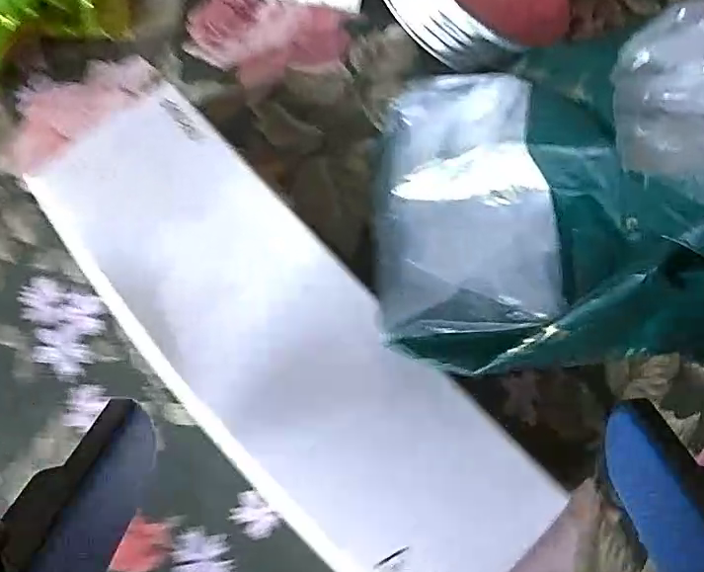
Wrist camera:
Would you say the spot at pixel <34, 304> or the spot at pixel <514, 202> is farther from the camera?
Answer:
The spot at pixel <34, 304> is further.
From where this photo was taken, how far away is the spot at pixel <525, 389>?
Answer:
The spot at pixel <525, 389> sits about 15.7 cm away.
Find the real distance, not the image one, between the spot at pixel <187, 320> and the spot at pixel <525, 389>.
Answer:
Just about 8.9 cm.
